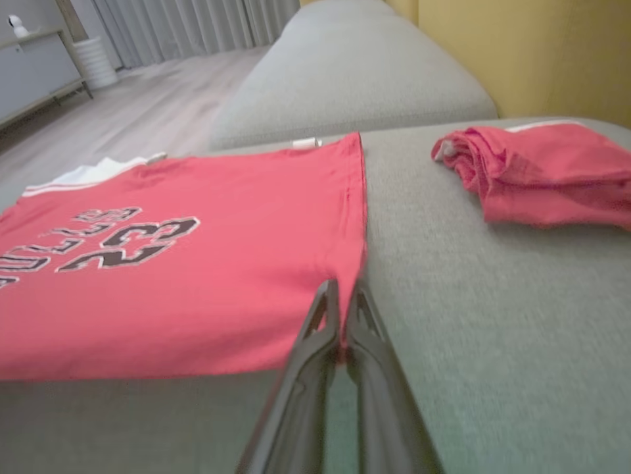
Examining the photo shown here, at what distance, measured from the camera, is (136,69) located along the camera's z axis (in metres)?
3.44

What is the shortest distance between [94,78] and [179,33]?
100.7 cm

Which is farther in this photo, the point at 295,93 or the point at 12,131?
the point at 12,131

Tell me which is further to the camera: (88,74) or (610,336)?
(88,74)

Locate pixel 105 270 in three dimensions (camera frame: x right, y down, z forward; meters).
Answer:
(-0.143, 0.023, 0.229)

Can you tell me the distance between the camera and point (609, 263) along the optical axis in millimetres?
195

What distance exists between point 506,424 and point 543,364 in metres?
0.04

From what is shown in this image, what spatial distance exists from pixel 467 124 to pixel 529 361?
1.200 feet

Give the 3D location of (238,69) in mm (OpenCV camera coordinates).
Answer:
(-596, -1300, 2659)

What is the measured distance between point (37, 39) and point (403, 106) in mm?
2827

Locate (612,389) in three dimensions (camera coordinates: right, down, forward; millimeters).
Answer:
(149, 76, 142)

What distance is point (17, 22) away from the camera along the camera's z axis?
231.8cm

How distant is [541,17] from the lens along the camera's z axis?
459 millimetres

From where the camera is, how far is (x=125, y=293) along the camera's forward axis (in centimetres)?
19.8

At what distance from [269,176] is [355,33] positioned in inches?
34.51

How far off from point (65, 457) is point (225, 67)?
10.159 feet

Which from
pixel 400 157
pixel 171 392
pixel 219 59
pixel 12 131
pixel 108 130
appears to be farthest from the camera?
pixel 219 59

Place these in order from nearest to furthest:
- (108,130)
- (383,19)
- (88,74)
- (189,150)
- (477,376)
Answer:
1. (477,376)
2. (383,19)
3. (189,150)
4. (108,130)
5. (88,74)

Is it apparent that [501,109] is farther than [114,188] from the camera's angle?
Yes

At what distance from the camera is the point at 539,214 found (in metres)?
0.20

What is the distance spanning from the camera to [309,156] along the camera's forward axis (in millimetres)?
355

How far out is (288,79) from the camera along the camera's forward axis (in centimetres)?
70.9

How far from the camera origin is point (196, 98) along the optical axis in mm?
2184
